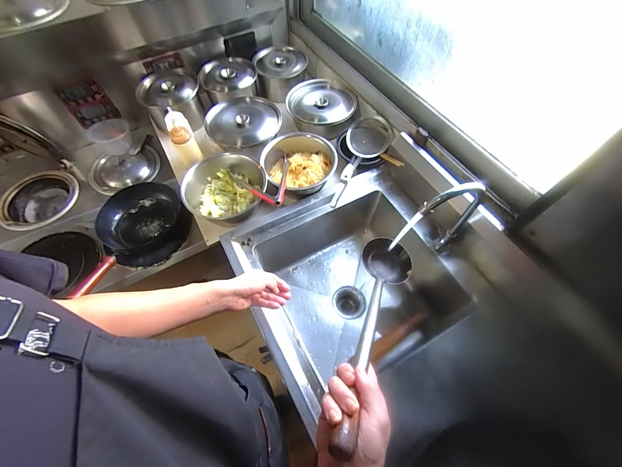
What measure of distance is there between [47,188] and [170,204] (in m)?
0.562

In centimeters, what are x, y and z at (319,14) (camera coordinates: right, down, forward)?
(3.6, -87.4, 113.6)

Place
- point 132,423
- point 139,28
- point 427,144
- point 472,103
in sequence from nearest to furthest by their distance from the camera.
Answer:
point 132,423 → point 427,144 → point 139,28 → point 472,103

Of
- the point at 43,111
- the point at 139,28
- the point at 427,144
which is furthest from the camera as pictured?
the point at 43,111

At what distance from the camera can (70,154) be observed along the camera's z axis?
1231mm

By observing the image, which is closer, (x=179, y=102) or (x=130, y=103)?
(x=179, y=102)

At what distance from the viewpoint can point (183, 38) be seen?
1.004m

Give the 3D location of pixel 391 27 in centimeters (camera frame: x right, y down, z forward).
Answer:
(24.3, -61.8, 85.4)

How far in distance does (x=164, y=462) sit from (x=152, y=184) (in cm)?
98.1

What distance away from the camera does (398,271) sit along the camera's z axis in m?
0.712

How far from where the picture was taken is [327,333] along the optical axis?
960 millimetres

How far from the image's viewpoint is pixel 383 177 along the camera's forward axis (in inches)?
37.90

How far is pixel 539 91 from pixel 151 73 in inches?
72.32

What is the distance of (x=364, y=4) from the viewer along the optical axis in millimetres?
896

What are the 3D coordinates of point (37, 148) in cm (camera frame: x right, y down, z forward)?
(-98.0, -30.4, 101.7)

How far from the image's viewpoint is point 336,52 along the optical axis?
1188 millimetres

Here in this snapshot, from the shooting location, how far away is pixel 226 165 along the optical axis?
0.953 m

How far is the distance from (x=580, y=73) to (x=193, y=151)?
1.790 meters

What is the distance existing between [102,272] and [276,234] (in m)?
0.526

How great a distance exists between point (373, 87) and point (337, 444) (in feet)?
3.571

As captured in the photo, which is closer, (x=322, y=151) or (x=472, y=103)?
(x=322, y=151)

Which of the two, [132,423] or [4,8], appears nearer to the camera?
[132,423]

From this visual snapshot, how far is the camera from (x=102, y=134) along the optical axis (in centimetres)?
116.4
